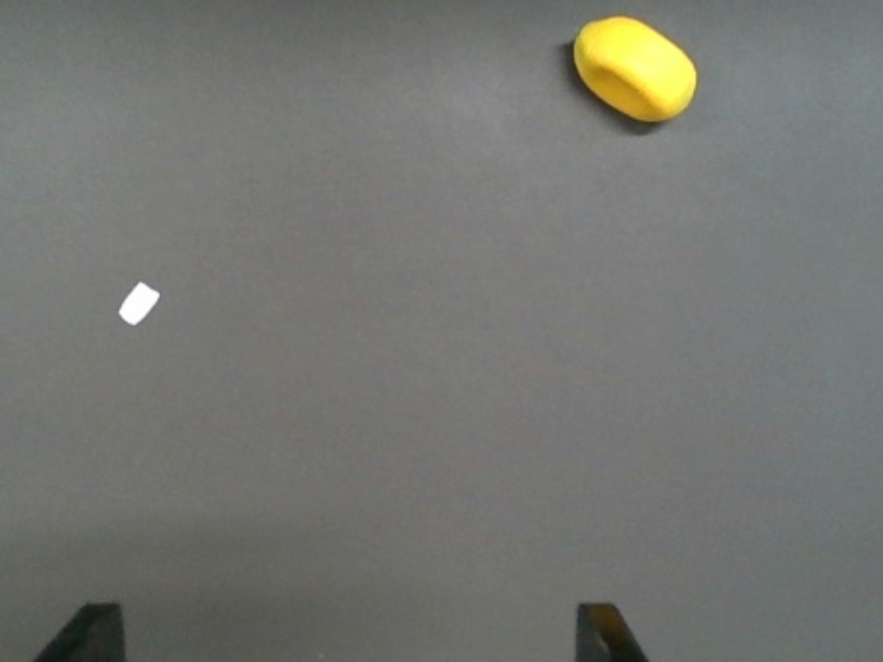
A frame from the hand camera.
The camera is 55.3 cm above the tabletop.
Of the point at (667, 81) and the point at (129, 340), the point at (667, 81) is higher.
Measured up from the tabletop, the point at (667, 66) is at 3.8 cm.
